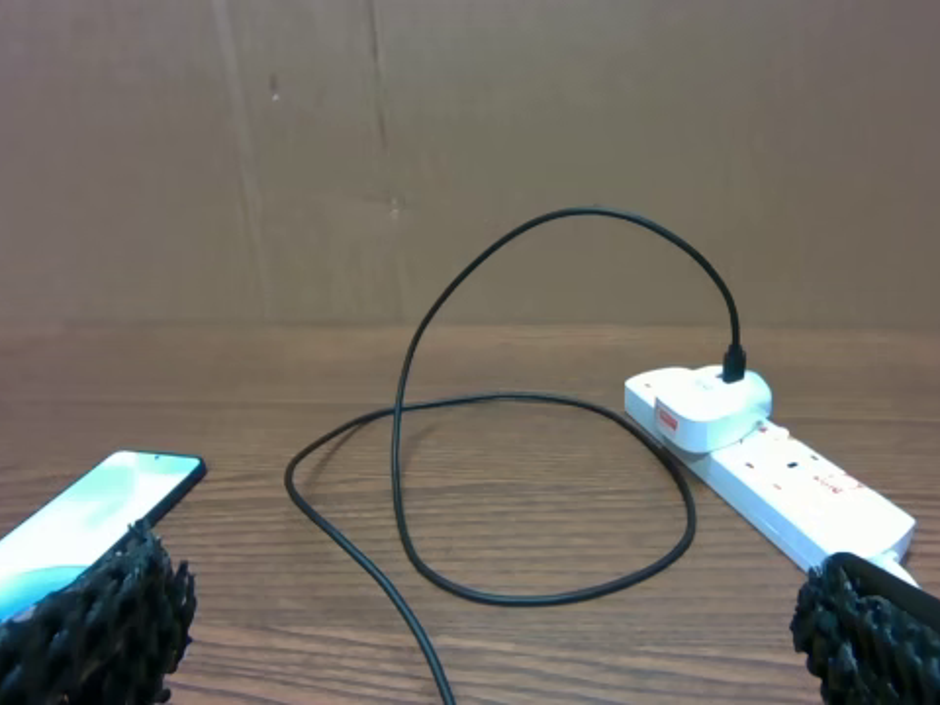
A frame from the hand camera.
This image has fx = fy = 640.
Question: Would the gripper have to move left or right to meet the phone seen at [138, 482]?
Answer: To reach the phone seen at [138, 482], the hand has to go left.

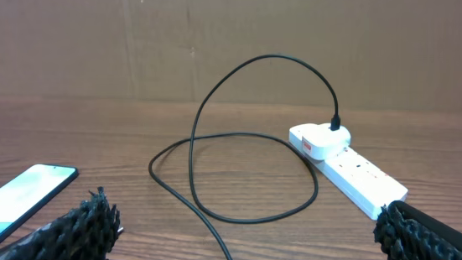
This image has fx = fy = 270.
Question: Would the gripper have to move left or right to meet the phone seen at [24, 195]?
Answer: To reach the phone seen at [24, 195], the hand has to go left.

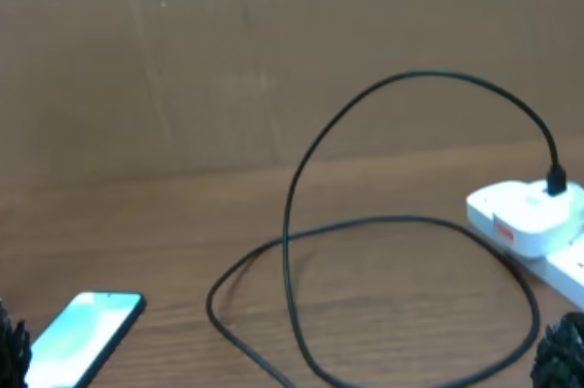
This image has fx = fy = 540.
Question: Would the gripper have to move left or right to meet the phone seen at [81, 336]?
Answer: To reach the phone seen at [81, 336], the hand has to go left.

